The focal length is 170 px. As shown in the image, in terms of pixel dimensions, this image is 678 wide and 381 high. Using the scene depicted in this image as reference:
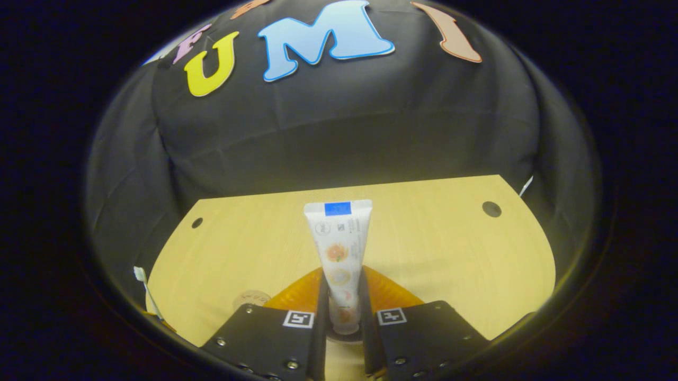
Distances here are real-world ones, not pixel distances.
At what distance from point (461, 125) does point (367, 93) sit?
0.25 metres

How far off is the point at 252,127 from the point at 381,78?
359mm

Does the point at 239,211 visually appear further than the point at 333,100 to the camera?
Yes

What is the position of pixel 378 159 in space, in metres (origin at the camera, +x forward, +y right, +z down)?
(0.407, 0.109, -0.133)

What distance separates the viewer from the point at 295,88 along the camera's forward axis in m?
0.31

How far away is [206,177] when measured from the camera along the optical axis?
1.822 feet

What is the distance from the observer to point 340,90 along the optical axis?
30.2 cm

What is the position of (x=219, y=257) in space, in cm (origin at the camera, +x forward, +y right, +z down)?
(28.3, -23.4, 11.6)

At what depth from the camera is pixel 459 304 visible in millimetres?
156

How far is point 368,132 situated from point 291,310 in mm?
399

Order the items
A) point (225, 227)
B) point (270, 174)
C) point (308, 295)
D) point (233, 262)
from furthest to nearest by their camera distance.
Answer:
point (270, 174) → point (225, 227) → point (233, 262) → point (308, 295)

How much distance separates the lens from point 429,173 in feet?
1.35

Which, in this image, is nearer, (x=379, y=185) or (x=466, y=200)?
(x=466, y=200)

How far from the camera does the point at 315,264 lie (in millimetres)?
252

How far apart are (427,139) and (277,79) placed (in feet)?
1.33

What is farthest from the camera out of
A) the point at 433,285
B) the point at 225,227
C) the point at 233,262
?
the point at 225,227

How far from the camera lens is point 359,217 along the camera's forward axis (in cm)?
9.7

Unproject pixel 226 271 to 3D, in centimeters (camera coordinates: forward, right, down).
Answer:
(25.2, -19.6, 13.2)

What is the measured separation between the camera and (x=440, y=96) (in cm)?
26.6

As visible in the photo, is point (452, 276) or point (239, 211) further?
point (239, 211)

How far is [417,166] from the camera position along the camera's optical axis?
0.40 m

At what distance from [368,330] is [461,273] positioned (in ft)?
0.72

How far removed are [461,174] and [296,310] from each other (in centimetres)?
53.0
